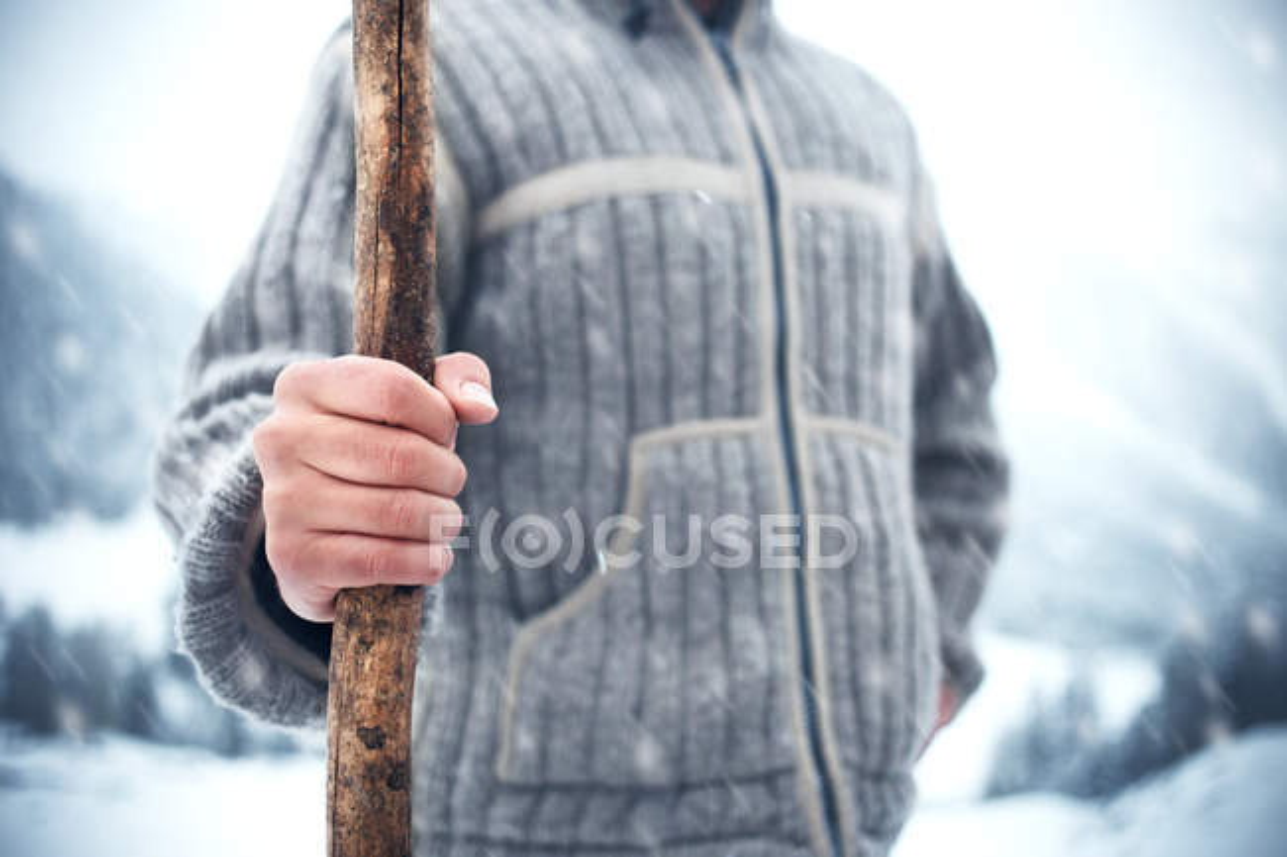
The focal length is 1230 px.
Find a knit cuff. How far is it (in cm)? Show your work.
Pixel: (238, 612)
Edge pixels: (212, 483), (272, 721)
Size in the image = √((272 - 212)² + (721 - 483)²) = 245 px
Real size ≈ 10.0 cm
Distance from the camera = focal length · real size / size in the image = 1230 · 10.0 / 245 = 50.2 cm
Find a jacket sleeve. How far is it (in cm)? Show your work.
Pixel: (242, 388)
Edge pixels: (212, 691), (349, 32)
Size in the image = √((349 - 212)² + (691 - 32)²) = 673 px
Real size ≈ 30.1 cm
Distance from the camera = focal length · real size / size in the image = 1230 · 30.1 / 673 = 55.0 cm
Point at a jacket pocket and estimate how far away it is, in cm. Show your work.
Pixel: (658, 634)
Edge pixels: (594, 780), (749, 420)
Size in the image = √((749 - 594)² + (780 - 420)²) = 392 px
Real size ≈ 19.9 cm
Distance from the camera = focal length · real size / size in the image = 1230 · 19.9 / 392 = 62.4 cm
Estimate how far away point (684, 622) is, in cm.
62.9
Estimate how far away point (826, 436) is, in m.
0.68
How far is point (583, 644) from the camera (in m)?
0.62
